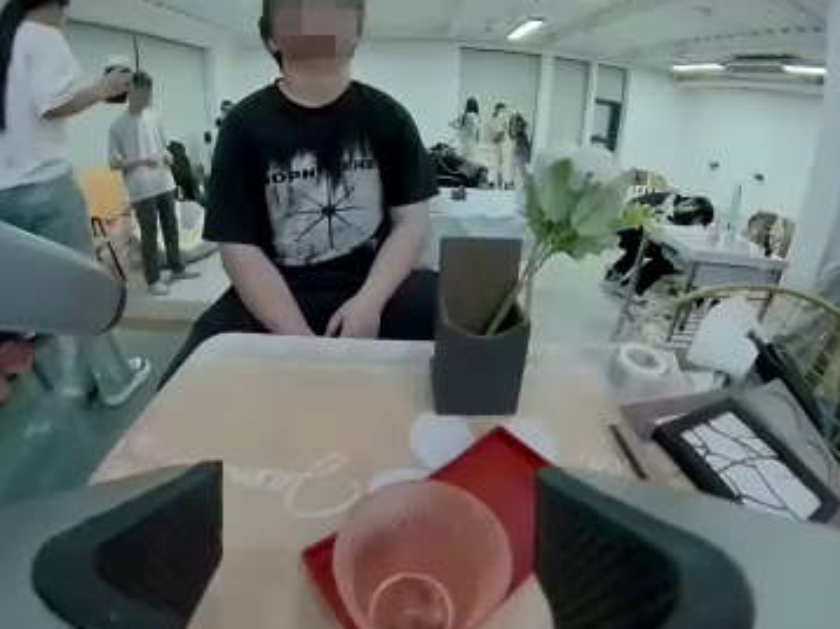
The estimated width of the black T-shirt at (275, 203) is 322 mm.
